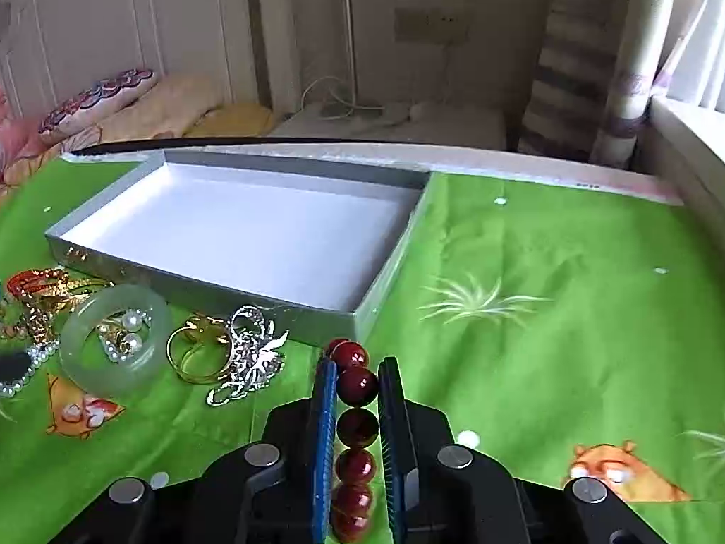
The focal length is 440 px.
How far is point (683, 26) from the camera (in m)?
0.34
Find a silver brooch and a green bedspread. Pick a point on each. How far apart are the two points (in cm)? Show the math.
Silver brooch: at (253, 358), depth: about 22.1 cm
Green bedspread: at (563, 365), depth: about 21.3 cm
Difference across the image: about 16.7 cm
Depth difference = 22.1 - 21.3 = 0.8 cm
Total distance = sqrt(difference across the image^2 + depth difference^2) = sqrt(16.7^2 + 0.8^2) = 16.7 cm
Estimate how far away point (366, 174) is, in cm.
35.8
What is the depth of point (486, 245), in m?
0.31
